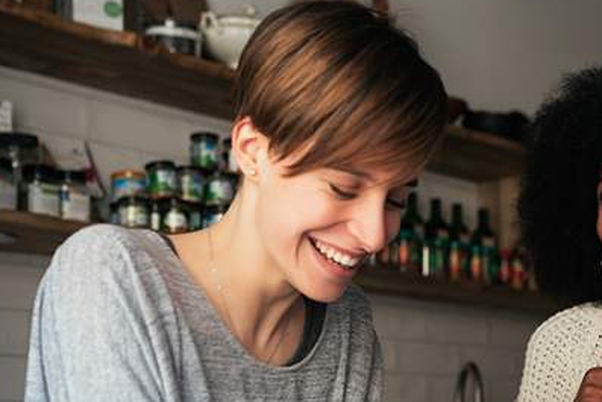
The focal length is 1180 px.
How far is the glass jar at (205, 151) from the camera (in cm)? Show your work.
Edge pixels: (205, 131), (205, 171)
Real size ≈ 10.3 cm
Apparent size = 171 − 131 = 40 px
Depth = focal length × real size ÷ apparent size = 1180 × 10.3 ÷ 40 = 303.9 cm
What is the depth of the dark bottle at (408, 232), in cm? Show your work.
Edge pixels: (411, 193), (411, 272)
Real size ≈ 24.7 cm
Apparent size = 272 − 193 = 79 px
Depth = focal length × real size ÷ apparent size = 1180 × 24.7 ÷ 79 = 368.9 cm
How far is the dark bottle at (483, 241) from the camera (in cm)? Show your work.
Edge pixels: (485, 207), (485, 283)
Real size ≈ 25.6 cm
Apparent size = 283 − 207 = 76 px
Depth = focal length × real size ÷ apparent size = 1180 × 25.6 ÷ 76 = 397.5 cm
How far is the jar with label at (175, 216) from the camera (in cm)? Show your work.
Edge pixels: (175, 198), (175, 234)
Real size ≈ 8.7 cm
Apparent size = 234 − 198 = 36 px
Depth = focal length × real size ÷ apparent size = 1180 × 8.7 ÷ 36 = 285.2 cm
